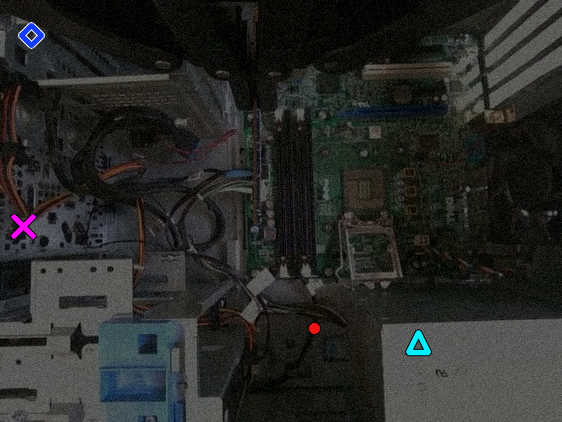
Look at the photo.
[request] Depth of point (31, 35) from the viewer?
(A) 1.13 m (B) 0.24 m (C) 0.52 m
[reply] (B)
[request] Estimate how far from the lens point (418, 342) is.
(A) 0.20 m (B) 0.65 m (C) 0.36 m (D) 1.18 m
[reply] (A)
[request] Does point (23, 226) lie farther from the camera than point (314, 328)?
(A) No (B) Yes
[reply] (A)
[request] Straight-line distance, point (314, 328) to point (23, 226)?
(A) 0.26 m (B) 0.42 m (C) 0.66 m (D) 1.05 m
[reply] (A)
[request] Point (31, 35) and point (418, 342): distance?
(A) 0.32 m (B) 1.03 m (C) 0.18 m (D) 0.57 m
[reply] (A)
